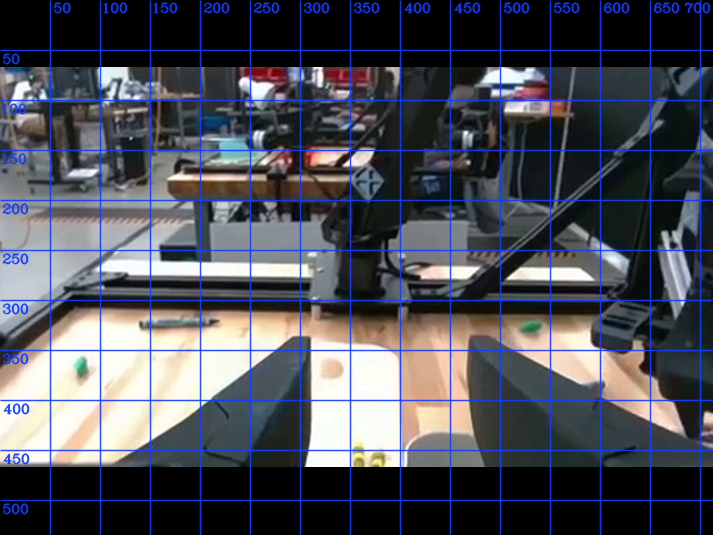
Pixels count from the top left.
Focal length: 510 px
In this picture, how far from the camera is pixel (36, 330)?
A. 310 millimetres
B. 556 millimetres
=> B. 556 millimetres
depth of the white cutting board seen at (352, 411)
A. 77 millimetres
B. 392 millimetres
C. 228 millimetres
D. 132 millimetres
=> B. 392 millimetres
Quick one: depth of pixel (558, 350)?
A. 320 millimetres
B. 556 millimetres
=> B. 556 millimetres
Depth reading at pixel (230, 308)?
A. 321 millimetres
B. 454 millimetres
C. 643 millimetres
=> C. 643 millimetres
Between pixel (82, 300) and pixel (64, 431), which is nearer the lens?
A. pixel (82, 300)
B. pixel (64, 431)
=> B. pixel (64, 431)
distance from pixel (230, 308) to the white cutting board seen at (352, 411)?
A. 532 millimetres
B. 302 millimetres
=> B. 302 millimetres
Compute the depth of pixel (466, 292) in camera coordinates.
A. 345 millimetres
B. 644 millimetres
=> B. 644 millimetres
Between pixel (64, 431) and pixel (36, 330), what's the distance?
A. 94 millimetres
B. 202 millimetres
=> B. 202 millimetres
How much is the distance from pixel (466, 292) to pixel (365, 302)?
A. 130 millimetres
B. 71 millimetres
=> A. 130 millimetres
